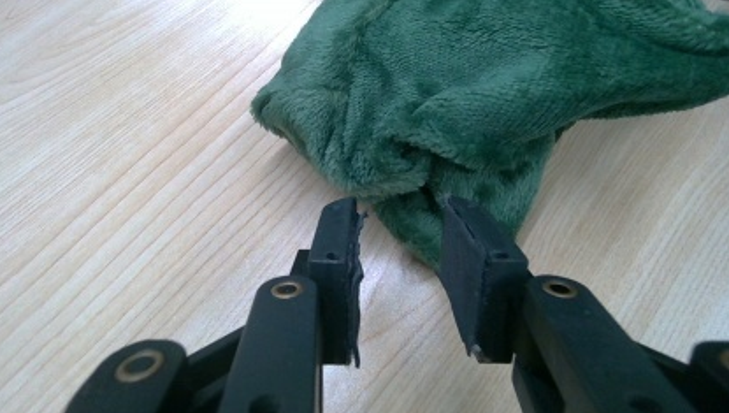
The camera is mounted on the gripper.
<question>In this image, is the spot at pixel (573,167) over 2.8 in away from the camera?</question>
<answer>yes</answer>
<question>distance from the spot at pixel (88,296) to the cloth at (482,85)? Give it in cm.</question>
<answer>16.7</answer>
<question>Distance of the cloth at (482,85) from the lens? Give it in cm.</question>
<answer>10.9</answer>
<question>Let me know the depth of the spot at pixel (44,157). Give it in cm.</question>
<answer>18.4</answer>
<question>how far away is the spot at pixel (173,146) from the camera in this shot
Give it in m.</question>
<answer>0.180</answer>
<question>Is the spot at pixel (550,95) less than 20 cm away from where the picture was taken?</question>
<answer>yes</answer>
